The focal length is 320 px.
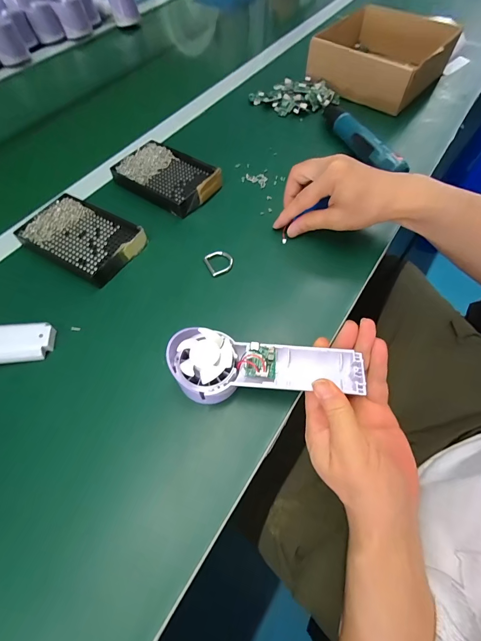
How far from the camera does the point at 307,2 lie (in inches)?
77.78

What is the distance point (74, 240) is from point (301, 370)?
0.32 metres

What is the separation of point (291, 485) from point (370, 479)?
165 millimetres

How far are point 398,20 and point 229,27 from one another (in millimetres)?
1002

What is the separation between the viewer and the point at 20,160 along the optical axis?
0.54 metres

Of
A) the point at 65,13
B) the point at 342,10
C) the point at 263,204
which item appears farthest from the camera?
the point at 342,10

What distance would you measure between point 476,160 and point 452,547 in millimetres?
1627

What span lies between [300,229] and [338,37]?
1.729ft

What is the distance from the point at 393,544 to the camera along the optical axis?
23.8 cm

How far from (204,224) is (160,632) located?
0.41 metres

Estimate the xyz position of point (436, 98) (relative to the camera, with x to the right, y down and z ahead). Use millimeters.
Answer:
(357, -405, 576)

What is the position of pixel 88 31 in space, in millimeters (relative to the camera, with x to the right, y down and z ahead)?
(-362, -686, 750)

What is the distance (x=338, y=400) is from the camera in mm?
260

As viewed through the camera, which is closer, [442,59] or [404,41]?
[442,59]

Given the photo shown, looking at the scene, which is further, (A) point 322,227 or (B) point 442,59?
(B) point 442,59

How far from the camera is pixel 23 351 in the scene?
0.32 meters

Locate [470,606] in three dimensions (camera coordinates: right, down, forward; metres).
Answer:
(0.177, 0.220, 0.243)

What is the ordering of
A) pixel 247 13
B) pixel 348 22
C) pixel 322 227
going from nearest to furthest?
pixel 322 227 → pixel 348 22 → pixel 247 13

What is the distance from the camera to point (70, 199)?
1.378ft

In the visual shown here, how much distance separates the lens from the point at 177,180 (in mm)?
452

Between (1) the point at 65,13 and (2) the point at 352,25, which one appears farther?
(1) the point at 65,13

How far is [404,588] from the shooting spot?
235 millimetres

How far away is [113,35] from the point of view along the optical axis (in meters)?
0.81
